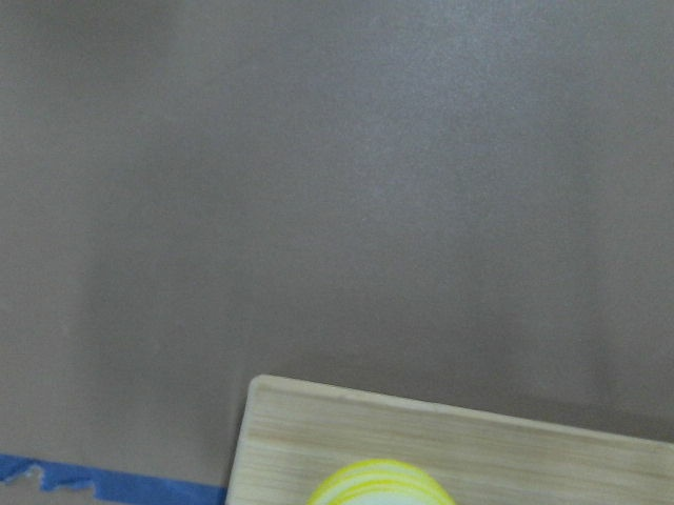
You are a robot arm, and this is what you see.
Pixel x=380, y=80 has a depth from the camera of 22 centimeters.
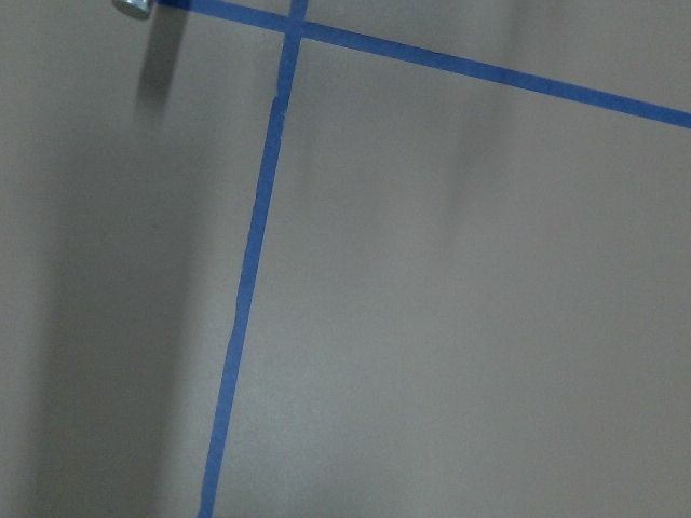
Pixel x=145, y=325 has a depth from the camera of 32 centimeters.
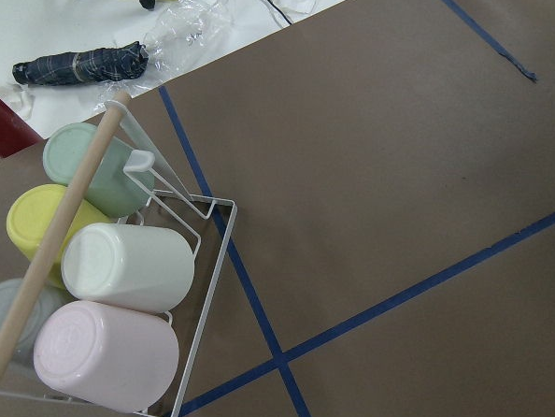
Pixel x=470, y=53 has a depth from the camera of 54 centimeters.
